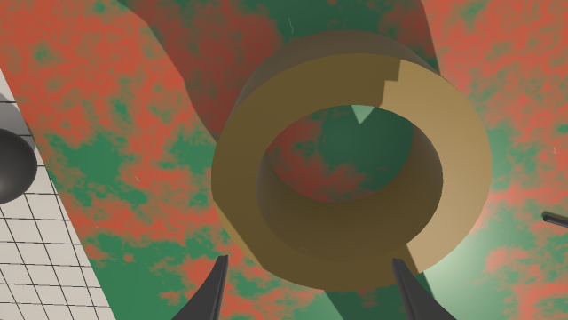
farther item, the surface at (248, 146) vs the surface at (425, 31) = The surface at (425, 31)
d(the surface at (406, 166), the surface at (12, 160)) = 196 mm
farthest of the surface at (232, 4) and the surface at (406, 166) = The surface at (406, 166)
